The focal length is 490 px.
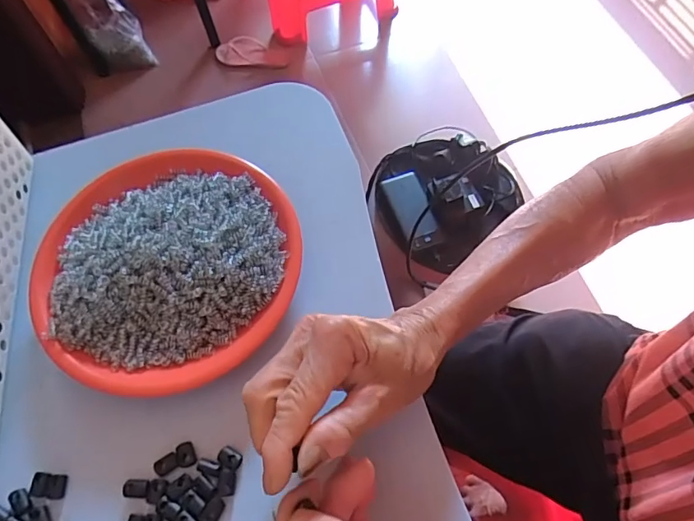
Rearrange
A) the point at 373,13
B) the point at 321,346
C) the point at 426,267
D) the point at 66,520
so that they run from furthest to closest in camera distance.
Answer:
the point at 373,13 > the point at 426,267 > the point at 66,520 > the point at 321,346

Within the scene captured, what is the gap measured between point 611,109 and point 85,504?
2708 mm

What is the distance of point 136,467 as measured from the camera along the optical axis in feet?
1.06

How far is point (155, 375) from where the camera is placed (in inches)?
13.23

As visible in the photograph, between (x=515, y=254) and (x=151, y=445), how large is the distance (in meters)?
0.28

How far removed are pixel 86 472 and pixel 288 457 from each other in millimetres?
172

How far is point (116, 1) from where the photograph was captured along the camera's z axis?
5.120ft

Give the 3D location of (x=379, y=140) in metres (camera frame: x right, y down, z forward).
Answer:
(0.113, -0.414, 1.694)

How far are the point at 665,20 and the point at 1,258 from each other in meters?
1.82

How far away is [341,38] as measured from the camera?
1610 mm

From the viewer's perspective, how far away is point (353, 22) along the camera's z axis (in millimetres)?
1580

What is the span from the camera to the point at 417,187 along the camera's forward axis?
2.846 feet

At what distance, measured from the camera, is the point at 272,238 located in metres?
0.37

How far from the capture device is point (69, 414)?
1.129ft

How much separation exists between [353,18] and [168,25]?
0.73m

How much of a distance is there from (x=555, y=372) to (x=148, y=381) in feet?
1.19

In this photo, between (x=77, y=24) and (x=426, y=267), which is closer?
(x=426, y=267)

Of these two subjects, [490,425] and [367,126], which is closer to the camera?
[490,425]

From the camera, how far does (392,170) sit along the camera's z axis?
89.2cm

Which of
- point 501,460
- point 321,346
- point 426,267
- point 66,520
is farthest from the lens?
point 426,267

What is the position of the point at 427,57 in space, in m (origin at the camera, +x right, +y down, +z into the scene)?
(0.288, -0.729, 1.760)

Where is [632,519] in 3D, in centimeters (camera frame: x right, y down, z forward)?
(20.9, 18.9, 35.6)

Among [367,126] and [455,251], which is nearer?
[455,251]
